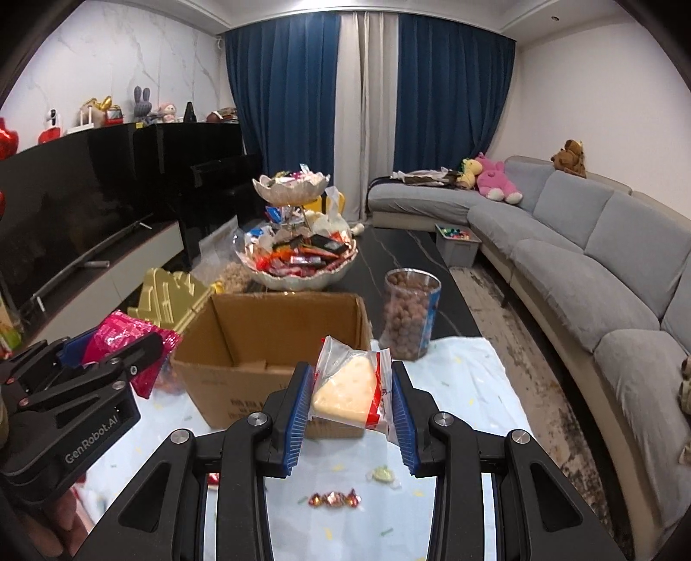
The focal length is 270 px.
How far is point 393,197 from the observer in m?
1.810

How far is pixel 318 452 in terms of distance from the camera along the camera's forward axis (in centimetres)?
32.0

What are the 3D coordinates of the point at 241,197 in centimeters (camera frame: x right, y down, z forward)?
(-89.7, -82.6, 196.8)

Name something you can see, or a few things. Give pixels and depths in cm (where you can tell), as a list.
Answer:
- grey sofa (583, 268)
- cardboard box (259, 371): 25.4 cm
- cheese-shaped wedge (348, 389): 11.3 cm

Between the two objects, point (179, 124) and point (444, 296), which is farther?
point (179, 124)

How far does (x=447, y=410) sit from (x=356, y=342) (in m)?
0.185

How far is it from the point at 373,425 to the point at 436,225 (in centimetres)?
190.2

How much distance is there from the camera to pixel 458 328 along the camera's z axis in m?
0.559

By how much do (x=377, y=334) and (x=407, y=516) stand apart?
35.7 cm

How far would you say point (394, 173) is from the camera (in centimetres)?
209.4

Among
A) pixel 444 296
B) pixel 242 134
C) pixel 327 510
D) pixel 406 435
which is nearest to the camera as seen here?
pixel 406 435

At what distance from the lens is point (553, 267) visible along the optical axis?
2.762 feet

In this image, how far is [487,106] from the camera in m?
1.911

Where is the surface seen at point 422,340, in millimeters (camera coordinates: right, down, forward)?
(129, 77, 454)

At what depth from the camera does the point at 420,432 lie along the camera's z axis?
7.0 centimetres

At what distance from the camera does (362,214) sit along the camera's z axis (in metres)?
2.537

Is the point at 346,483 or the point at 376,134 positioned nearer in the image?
the point at 346,483

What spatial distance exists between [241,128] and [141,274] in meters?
1.991
